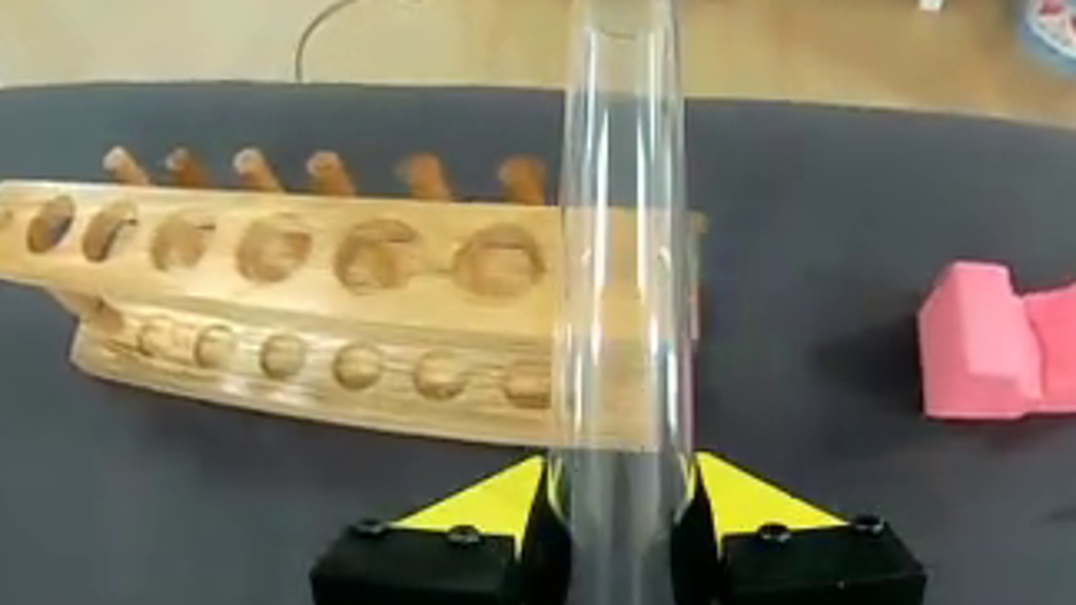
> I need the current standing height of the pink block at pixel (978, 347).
3.9 cm.
